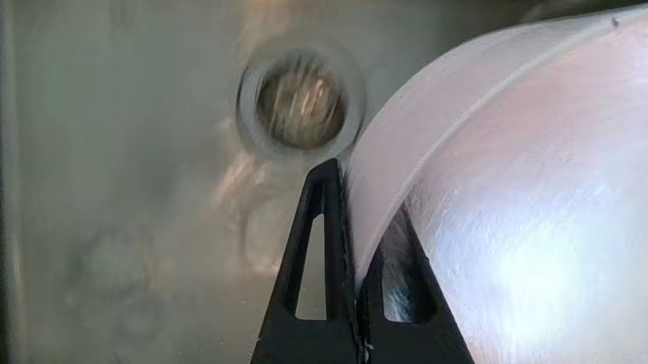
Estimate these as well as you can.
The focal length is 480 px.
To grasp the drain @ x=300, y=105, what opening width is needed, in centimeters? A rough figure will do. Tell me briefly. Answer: The physical width of the drain @ x=300, y=105 comes out to 12cm.
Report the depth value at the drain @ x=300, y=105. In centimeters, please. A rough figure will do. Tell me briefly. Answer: In this image, the depth of the drain @ x=300, y=105 is roughly 44cm.
